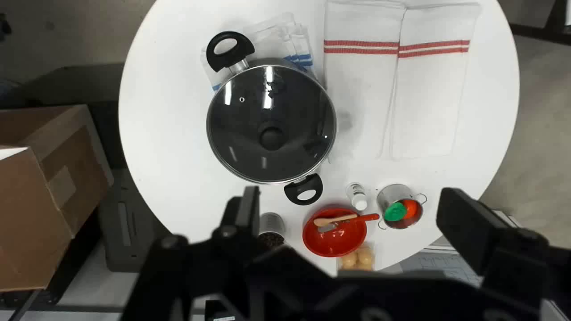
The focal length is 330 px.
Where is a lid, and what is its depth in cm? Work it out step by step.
Position in the image: (270, 121)
Edge pixels: (207, 124), (335, 122)
Span in pixels = √((335 - 207)² + (124 - 122)²) = 128 px
Actual span ≈ 24.2 cm
Depth = focal length · actual span / span in pixels = 330 · 24.2 / 128 = 62.4 cm
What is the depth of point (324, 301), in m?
0.08
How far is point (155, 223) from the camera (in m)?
1.18
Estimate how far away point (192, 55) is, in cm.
66.4
